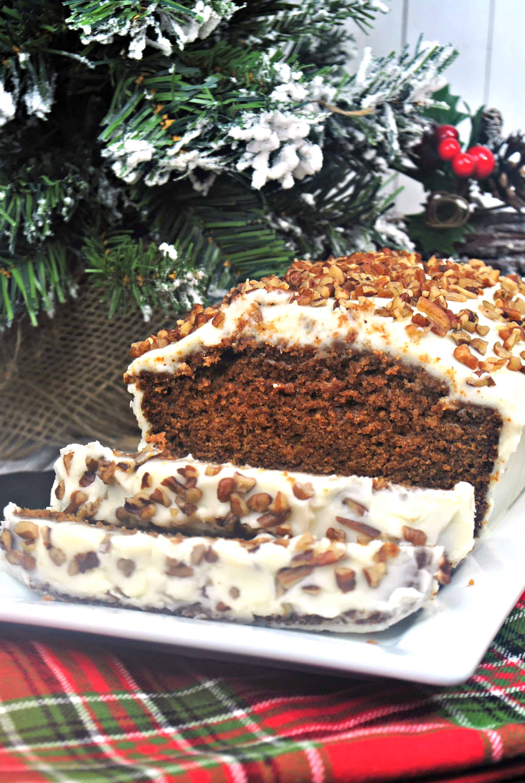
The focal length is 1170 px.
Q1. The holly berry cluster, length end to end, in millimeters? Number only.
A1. 30

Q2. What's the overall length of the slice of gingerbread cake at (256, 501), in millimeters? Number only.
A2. 118

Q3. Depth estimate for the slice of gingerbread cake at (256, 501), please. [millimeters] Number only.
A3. 329

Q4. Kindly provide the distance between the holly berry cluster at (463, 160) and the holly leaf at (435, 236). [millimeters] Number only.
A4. 35

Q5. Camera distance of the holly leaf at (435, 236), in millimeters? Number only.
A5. 515

